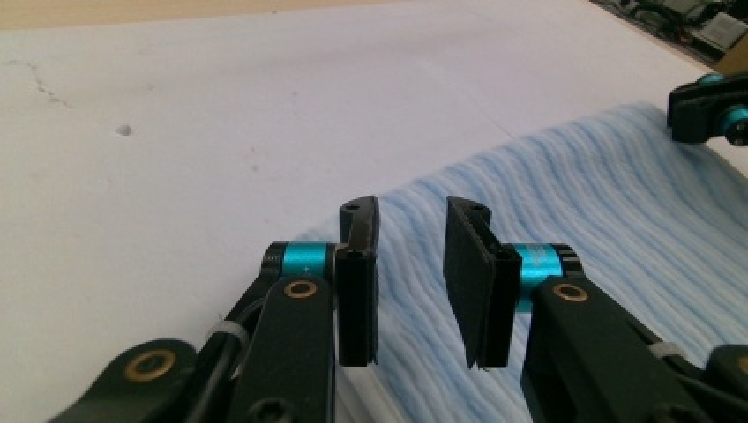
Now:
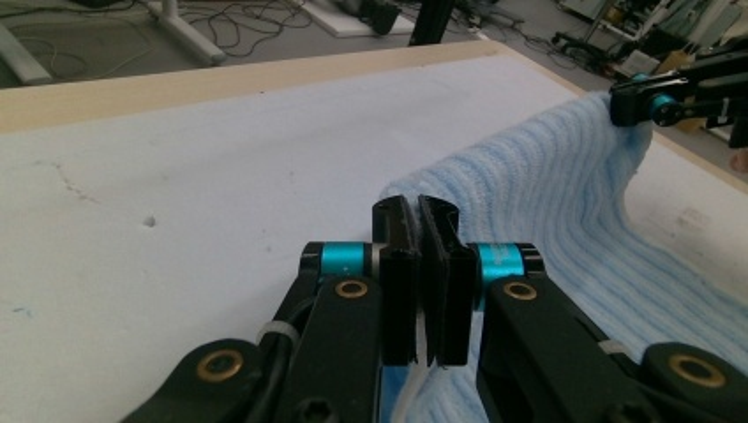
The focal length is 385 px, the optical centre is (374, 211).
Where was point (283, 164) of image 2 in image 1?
[286, 84]
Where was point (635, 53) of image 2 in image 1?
[721, 16]
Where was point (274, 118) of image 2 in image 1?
[284, 38]
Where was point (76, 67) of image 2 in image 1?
hidden
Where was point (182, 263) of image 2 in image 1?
[153, 175]
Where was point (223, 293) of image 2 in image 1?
[194, 210]
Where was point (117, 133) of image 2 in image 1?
[105, 40]
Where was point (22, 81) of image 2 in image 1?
hidden
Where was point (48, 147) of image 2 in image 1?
[26, 47]
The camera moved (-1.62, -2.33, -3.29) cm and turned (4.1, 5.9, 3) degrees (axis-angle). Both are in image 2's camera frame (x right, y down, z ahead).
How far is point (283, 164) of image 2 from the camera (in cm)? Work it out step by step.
Match in image 1: (286, 84)
Lens distortion: small
Corrected for the turn = (286, 84) rotated by (-4.1, -5.9, -3) degrees = (239, 116)
Parallax in y = 116 − 164 = -48 px
Pixels from centre = 116 − 211 = -95 px
Depth = (focal length × move down − pixels from centre × move ahead) / parallax = (385 × (-2.33) − (-95) × (-3.29)) / (-48) = (-897.05 − 312.55) / (-48) = -1209.6 / (-48) = 25.2 cm
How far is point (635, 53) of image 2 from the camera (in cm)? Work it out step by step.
Match in image 1: (721, 16)
Lens distortion: small
Corrected for the turn = (721, 16) rotated by (-4.1, -5.9, -3) degrees = (637, 48)
Parallax in y = 48 − 53 = -5 px, too small to triangulate
Depth ≈ 294.1 cm
